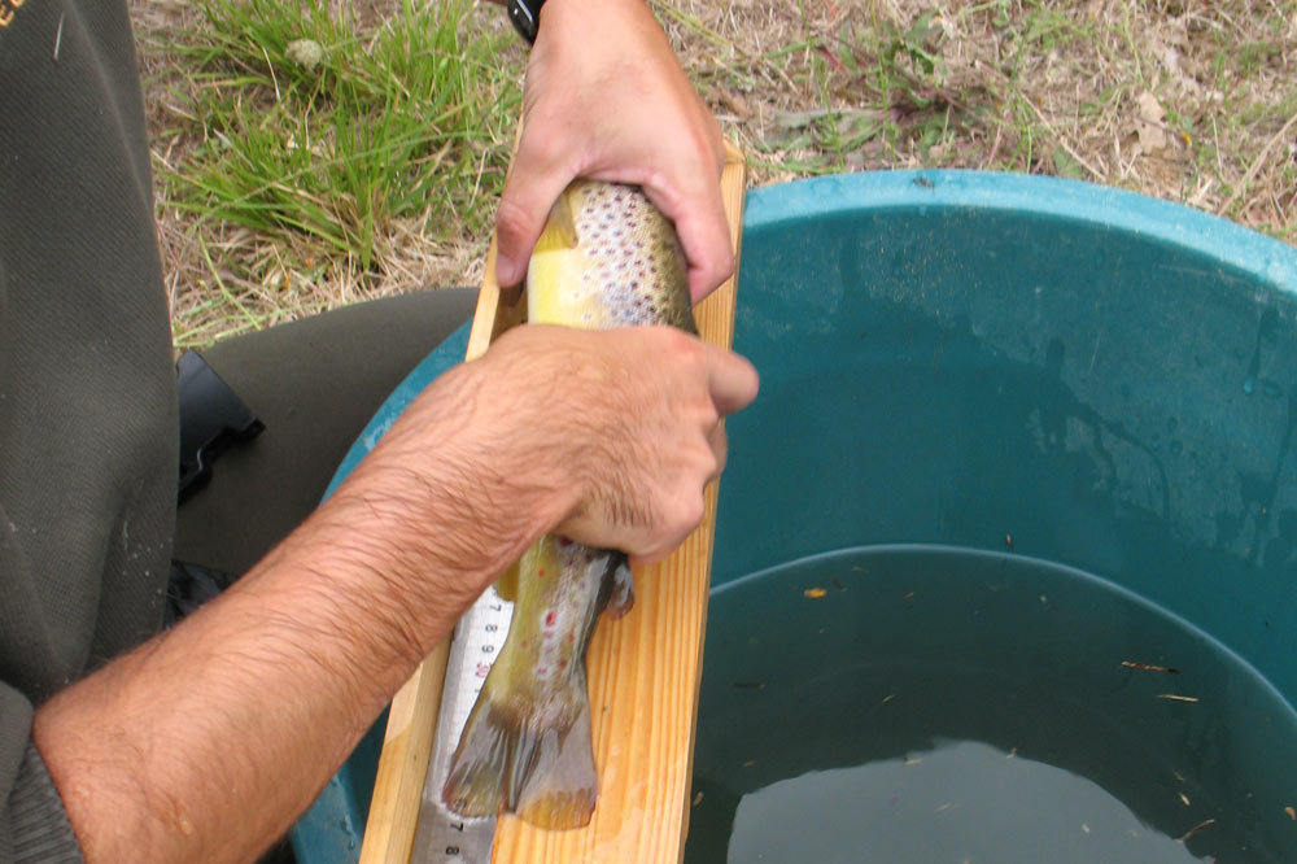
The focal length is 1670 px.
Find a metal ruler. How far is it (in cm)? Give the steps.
Location: (452, 721)
Edge pixels: (441, 862), (488, 589)
Span in the image = sqrt((488 - 441)^2 + (862 - 589)^2) = 277 px
Real span: about 12.0 cm
Distance from the camera = focal length * real span / span in the image = 1670 * 12.0 / 277 = 72.3 cm
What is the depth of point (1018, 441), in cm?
102.0
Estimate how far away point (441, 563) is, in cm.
65.6
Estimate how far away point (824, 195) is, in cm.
89.6
